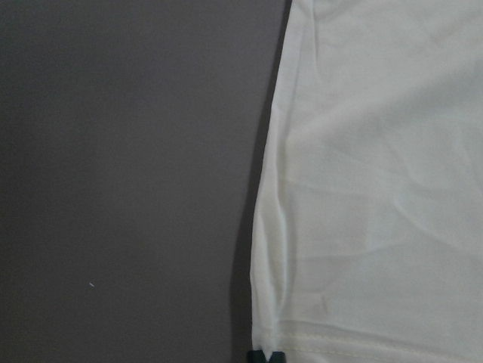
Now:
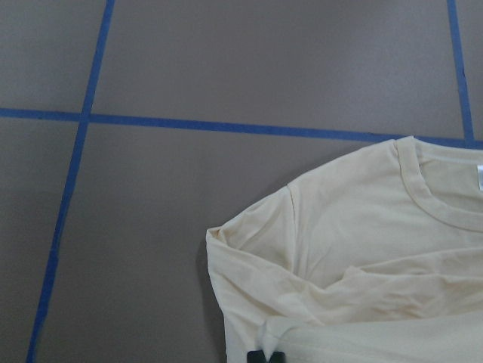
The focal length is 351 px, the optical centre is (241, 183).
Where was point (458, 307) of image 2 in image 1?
out of view
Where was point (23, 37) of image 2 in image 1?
out of view
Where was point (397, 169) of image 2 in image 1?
out of view
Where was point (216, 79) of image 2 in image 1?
out of view
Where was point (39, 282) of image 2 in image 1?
out of view
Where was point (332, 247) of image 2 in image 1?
out of view
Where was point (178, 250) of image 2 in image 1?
out of view
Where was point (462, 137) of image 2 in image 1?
out of view
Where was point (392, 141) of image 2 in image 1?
out of view
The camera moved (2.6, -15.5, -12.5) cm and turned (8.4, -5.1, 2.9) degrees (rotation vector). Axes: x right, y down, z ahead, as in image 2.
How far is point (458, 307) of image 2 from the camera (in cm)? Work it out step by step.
Same point in image 1: out of view, so can't triangulate
Depth by eye ≈ 30.1 cm
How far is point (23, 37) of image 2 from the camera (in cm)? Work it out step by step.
Same point in image 1: out of view, so can't triangulate
Depth by eye ≈ 40.2 cm
